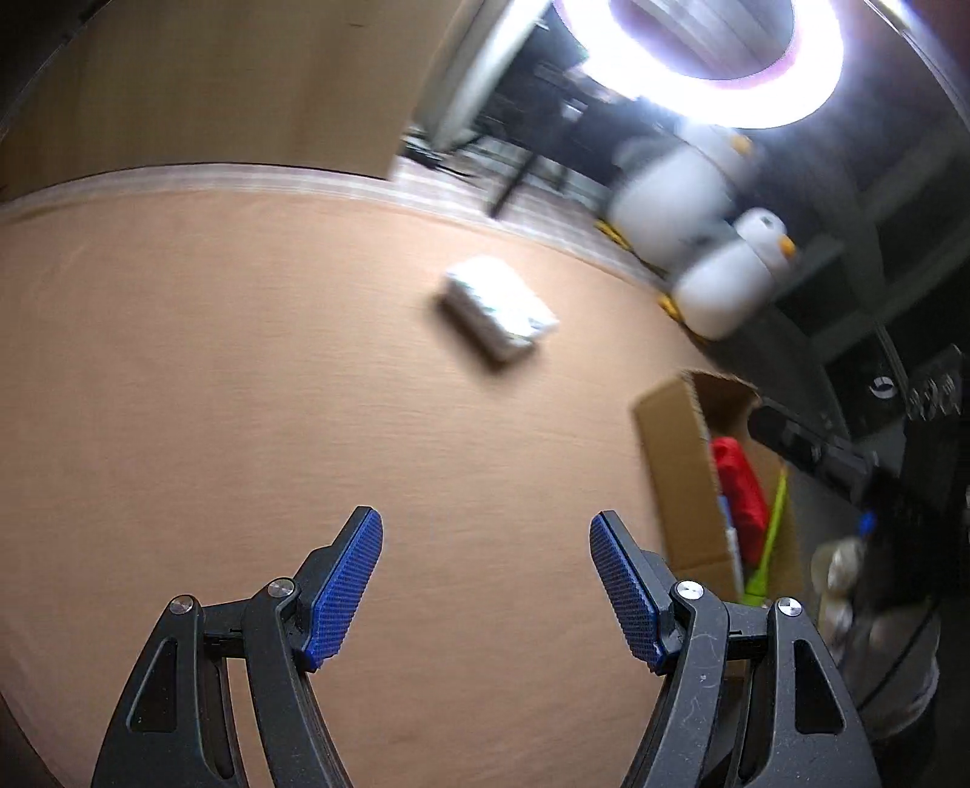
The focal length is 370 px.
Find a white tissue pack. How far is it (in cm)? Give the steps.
Pixel: (500, 307)
Endpoints: (456, 263), (533, 347)
Size in the image = √((533 - 456)² + (347 - 263)²) = 114 px
Real size ≈ 8.1 cm
Distance from the camera = focal length × real size / size in the image = 370 × 8.1 / 114 = 26.3 cm
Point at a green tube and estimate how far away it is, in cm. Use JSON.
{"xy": [767, 545], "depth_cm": 24.8}
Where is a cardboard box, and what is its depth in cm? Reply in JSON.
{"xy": [673, 460], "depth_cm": 26.6}
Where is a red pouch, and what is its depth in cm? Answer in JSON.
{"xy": [736, 485], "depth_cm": 25.9}
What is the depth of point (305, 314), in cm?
21.0
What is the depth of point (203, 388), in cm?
16.2
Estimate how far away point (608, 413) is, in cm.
29.5
